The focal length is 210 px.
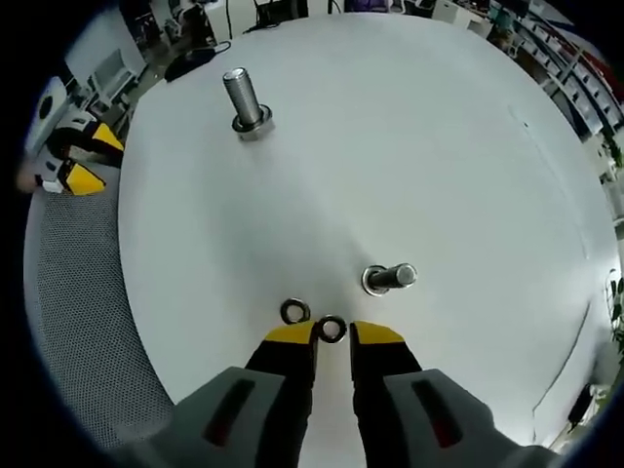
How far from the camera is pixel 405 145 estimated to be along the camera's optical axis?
0.16 m

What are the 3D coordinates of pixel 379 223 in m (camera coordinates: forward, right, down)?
(0.143, 0.040, -0.007)

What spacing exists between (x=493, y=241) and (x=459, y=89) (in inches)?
8.87

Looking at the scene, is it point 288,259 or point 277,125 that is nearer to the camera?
point 288,259

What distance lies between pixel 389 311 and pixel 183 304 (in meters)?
0.16

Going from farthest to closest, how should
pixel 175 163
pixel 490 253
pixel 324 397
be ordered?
pixel 175 163 → pixel 490 253 → pixel 324 397

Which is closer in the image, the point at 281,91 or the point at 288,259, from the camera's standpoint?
the point at 288,259

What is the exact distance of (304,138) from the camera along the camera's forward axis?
16.5 centimetres

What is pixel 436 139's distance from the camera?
163mm

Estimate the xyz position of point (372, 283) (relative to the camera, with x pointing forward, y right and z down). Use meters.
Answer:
(0.121, 0.030, 0.030)

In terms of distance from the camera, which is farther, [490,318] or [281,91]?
[281,91]

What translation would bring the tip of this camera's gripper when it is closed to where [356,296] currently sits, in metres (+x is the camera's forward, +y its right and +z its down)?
(0.002, 0.010, -0.014)

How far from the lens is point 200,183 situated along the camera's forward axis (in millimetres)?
158

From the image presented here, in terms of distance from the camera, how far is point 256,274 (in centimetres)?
13.6

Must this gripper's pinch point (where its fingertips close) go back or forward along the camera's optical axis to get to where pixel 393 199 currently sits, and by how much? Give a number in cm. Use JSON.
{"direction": "forward", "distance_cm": 1.9}

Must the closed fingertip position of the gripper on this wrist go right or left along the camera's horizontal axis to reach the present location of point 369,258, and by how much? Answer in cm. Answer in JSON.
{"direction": "right", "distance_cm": 1.9}

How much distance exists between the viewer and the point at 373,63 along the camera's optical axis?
201 mm

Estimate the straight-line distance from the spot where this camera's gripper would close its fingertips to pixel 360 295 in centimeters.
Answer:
1.9

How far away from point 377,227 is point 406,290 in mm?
48

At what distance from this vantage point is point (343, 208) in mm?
146

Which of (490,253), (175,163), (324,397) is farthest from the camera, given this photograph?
(175,163)

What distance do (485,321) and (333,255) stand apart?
0.14m

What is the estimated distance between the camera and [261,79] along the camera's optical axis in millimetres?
197

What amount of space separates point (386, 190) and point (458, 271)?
0.08 meters

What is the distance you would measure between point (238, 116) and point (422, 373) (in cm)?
20.8

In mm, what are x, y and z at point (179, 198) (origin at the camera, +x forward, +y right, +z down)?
(155, -134, -33)

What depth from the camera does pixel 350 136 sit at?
0.16 metres
